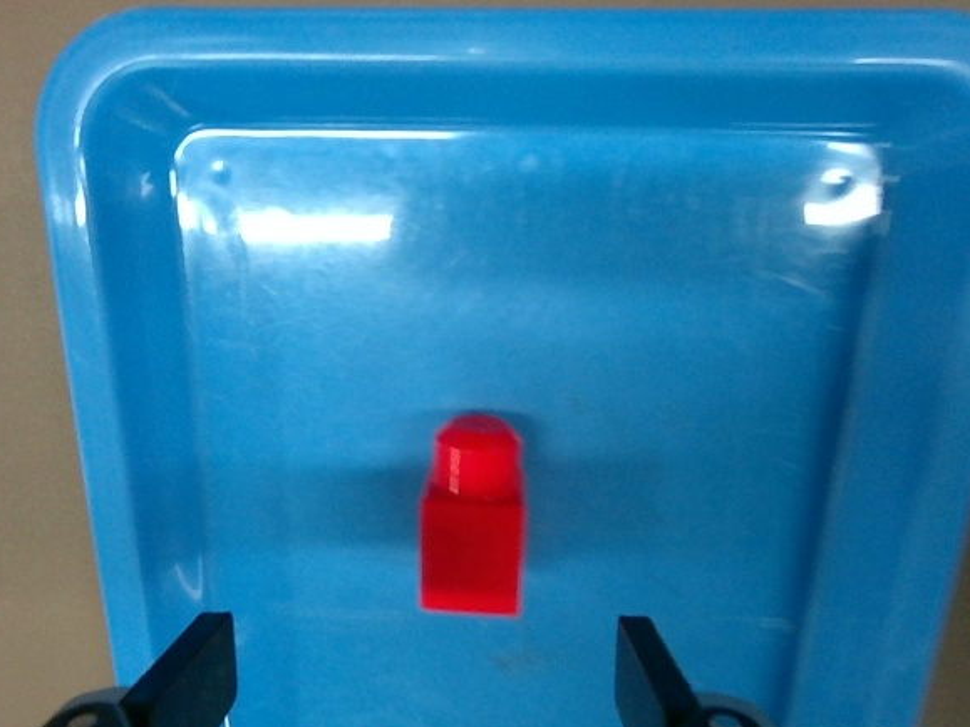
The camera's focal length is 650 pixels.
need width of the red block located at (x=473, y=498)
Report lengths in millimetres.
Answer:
About 30 mm.
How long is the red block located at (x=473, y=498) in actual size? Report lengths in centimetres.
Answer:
My estimate is 6.1 cm.
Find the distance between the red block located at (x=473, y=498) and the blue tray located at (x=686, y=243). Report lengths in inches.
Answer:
~3.9 in
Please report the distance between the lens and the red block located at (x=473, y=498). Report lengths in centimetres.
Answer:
The depth is 19.2 cm.
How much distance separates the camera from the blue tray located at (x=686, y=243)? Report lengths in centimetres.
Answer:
Around 19.5 cm.
